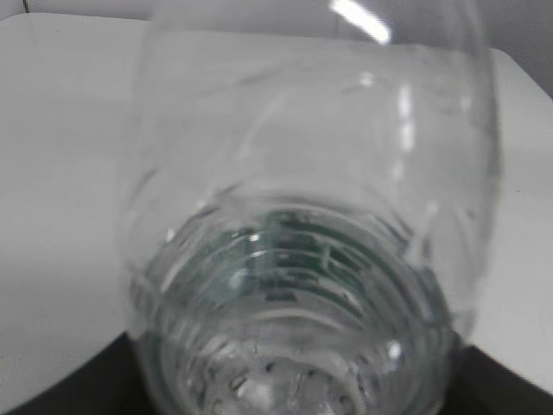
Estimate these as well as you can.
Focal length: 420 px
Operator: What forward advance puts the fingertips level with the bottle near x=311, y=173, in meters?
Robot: I'd say 0.169 meters.
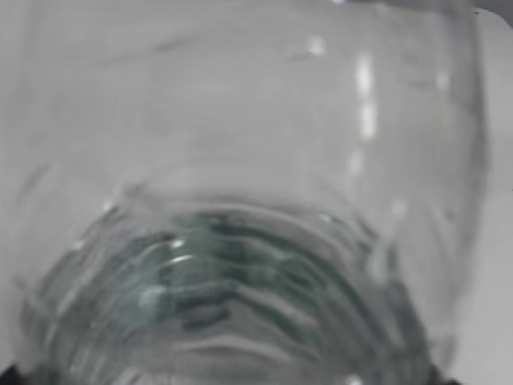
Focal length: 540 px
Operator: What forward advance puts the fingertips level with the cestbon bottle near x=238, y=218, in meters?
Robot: I'd say 0.112 meters.
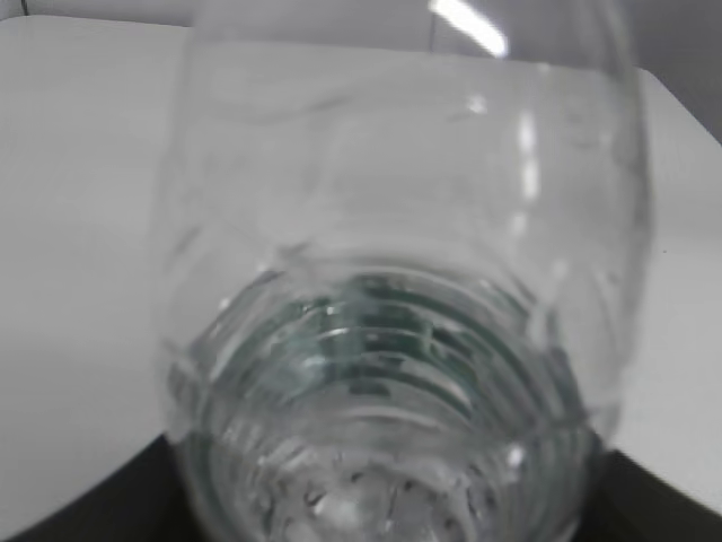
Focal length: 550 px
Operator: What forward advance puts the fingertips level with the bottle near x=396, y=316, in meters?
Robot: I'd say 0.077 meters.
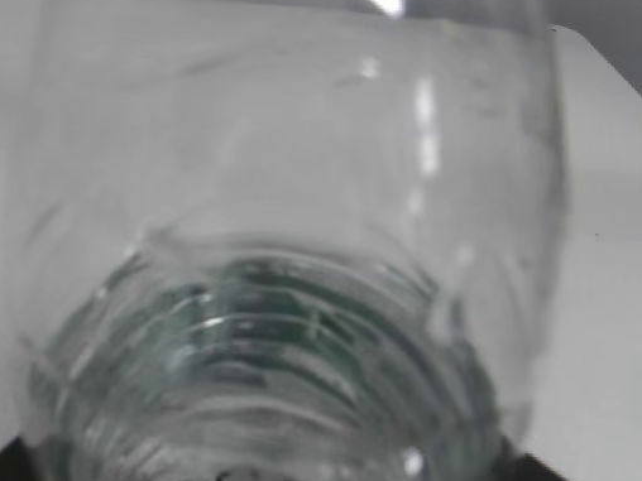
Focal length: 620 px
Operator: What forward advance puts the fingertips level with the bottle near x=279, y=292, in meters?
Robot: I'd say 0.088 meters.
